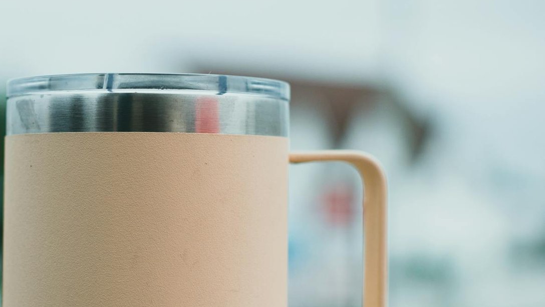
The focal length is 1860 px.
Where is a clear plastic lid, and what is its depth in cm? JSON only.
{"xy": [150, 85], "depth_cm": 56.9}
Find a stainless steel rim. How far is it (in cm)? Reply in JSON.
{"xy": [149, 105], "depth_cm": 56.2}
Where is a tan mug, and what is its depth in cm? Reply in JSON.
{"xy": [157, 273], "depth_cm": 55.8}
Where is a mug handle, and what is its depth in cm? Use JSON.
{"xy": [371, 270], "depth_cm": 60.2}
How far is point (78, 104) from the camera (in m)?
0.57
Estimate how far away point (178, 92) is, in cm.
56.5
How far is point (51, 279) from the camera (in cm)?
56.8
